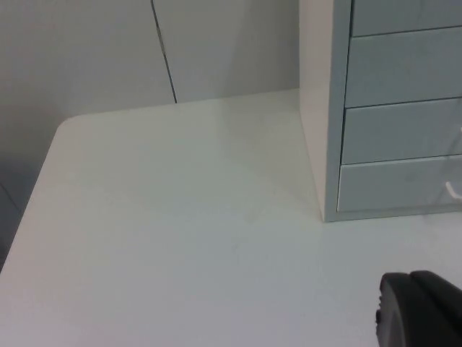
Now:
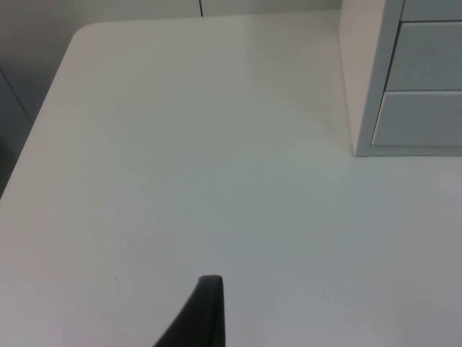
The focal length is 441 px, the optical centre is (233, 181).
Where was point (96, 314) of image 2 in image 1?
out of view
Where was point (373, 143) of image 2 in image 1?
[338, 209]
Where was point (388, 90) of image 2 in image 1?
[343, 164]
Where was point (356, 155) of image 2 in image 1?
[324, 220]
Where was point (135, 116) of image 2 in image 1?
[119, 201]
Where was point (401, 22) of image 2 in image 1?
[345, 108]
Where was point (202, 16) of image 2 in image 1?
[176, 102]
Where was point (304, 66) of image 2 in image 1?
[271, 142]
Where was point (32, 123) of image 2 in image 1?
[19, 211]
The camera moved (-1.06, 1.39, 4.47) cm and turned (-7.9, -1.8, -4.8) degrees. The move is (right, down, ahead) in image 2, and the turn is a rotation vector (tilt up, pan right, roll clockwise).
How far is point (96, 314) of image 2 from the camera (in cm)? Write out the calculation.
In image 1: out of view, so can't triangulate
Depth ≈ 41.2 cm
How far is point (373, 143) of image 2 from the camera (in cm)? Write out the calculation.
In image 1: (338, 209)
Lens distortion: small
With the camera's turn undone = (338, 209) rotated by (7.9, 1.8, 4.8) degrees = (353, 157)
Parallax in x = 353 − 373 = -20 px
Pixels from centre = 353 − 233 = 120 px
Depth = (focal length × move right − pixels from centre × move ahead) ÷ parallax = (441 × (-1.06) − 120 × 4.47) ÷ (-20) = (-467.46 − 536.4) ÷ (-20) = -1003.86 ÷ (-20) = 50.2 cm
